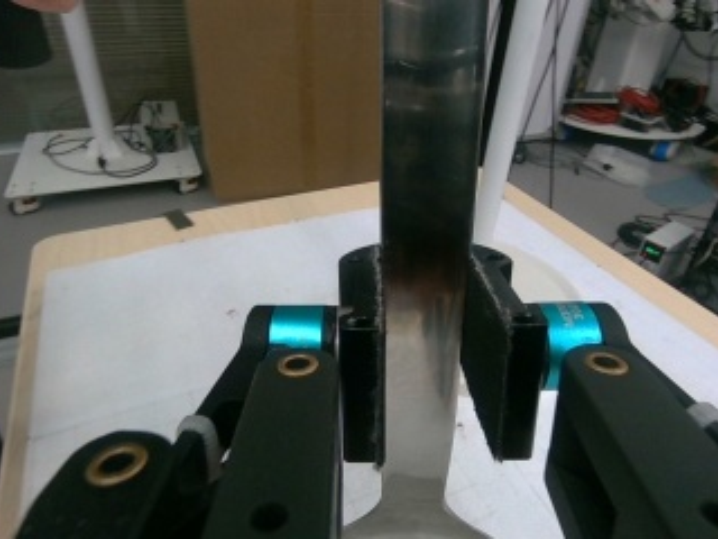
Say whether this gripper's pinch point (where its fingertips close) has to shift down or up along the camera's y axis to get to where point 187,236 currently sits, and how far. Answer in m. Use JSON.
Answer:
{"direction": "up", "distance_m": 0.044}

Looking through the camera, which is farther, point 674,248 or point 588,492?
point 674,248

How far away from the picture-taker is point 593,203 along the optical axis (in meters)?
2.064

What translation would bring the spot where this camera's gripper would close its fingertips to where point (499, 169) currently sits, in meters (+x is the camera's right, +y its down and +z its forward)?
(0.090, -0.080, 0.236)

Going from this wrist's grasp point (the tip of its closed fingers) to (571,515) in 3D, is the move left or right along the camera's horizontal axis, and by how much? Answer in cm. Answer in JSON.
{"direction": "right", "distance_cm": 2.0}

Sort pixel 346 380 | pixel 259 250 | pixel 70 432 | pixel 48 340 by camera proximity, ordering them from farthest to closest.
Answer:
pixel 259 250, pixel 48 340, pixel 70 432, pixel 346 380

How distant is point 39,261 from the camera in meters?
0.480

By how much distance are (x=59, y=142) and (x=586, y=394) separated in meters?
2.442

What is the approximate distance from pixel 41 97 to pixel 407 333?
2.600 meters

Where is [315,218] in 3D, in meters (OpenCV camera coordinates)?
(-0.049, -0.057, 0.553)

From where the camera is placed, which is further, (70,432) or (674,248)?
(674,248)

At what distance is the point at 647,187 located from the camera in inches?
87.71

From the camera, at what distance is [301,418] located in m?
0.060

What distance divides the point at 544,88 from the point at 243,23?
1.451m

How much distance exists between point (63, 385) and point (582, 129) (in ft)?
8.906

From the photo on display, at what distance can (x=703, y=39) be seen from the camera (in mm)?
2729

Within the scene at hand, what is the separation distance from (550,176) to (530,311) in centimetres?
238.6

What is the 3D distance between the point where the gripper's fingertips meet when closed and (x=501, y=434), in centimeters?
3.7

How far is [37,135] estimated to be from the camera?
2.120 meters

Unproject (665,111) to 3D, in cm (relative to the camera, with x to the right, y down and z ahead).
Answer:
(163.1, -84.2, 253.6)

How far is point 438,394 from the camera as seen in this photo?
0.297 feet

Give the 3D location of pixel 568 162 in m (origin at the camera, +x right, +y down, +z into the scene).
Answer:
(1.058, -0.537, 2.423)

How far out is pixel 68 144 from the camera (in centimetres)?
205.2

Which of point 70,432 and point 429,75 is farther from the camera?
point 70,432

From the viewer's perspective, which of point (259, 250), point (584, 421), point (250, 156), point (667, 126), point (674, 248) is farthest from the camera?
point (667, 126)

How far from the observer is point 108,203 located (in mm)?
1837

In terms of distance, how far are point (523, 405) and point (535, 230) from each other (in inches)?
20.09
